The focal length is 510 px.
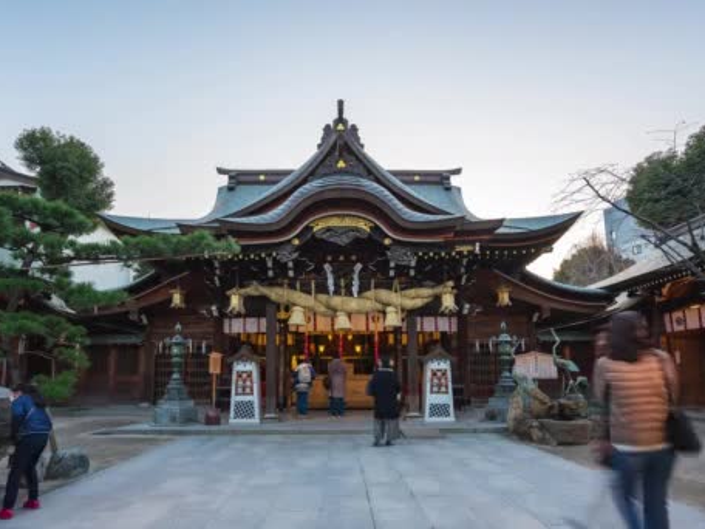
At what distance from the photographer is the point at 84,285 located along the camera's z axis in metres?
9.47

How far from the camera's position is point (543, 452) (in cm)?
988

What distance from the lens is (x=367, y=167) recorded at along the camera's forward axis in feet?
60.1

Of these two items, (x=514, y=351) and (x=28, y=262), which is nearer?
(x=28, y=262)

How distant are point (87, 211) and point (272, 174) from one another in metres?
11.5

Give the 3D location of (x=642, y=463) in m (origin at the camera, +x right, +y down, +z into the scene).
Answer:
(2.08, 1.43, 3.73)

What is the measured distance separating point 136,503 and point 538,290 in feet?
48.0

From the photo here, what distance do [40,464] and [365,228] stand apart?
9339 millimetres

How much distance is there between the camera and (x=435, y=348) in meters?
14.1

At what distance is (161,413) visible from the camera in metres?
12.9

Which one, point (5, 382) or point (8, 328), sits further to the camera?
point (5, 382)

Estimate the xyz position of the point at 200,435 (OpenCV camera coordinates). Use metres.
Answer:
(-3.66, 4.11, 12.23)

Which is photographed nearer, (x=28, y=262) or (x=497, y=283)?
(x=28, y=262)

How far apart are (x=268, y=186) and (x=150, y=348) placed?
29.2 ft

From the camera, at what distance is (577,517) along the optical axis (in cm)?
562

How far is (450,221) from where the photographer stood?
13881 millimetres

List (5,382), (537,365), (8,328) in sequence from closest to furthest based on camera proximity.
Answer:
(8,328) < (537,365) < (5,382)

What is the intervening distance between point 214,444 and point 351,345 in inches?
309

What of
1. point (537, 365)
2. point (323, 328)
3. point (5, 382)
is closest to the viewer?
point (537, 365)

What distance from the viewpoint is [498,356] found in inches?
665

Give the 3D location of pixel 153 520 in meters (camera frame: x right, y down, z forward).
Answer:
(-2.16, 2.78, 5.51)

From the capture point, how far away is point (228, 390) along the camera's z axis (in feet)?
54.4

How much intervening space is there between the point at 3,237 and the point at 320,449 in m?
6.86
